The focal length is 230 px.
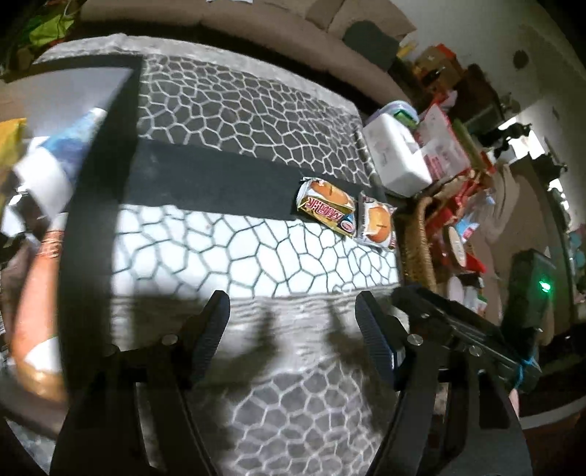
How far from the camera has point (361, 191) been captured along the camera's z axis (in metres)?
0.374

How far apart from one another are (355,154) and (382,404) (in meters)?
0.476

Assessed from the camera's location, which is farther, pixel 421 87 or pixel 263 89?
pixel 421 87

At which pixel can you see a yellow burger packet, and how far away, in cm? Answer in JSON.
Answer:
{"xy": [325, 207], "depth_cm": 28.8}

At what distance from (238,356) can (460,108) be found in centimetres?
260.8

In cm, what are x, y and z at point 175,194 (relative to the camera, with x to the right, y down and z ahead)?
(-12.8, -4.6, 22.3)

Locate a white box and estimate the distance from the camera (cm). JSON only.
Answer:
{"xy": [397, 153], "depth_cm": 38.7}

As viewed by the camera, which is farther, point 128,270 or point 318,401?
point 318,401

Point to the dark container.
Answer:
[84, 205]

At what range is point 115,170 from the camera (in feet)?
0.484

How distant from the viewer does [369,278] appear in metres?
0.335

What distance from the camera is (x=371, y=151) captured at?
0.444 meters

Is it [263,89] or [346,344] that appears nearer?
[346,344]

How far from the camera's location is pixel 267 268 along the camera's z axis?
25.3 centimetres

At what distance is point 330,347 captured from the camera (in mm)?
256

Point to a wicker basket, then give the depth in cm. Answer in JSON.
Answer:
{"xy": [417, 237], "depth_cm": 34.7}

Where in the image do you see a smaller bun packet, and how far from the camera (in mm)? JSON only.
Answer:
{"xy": [377, 226], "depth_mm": 338}

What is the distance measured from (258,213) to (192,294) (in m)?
0.125

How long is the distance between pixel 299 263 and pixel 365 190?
22.3cm

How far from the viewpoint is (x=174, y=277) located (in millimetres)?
196

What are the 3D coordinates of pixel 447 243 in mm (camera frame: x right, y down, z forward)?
(270, 13, 327)

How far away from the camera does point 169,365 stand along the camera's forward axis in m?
0.057
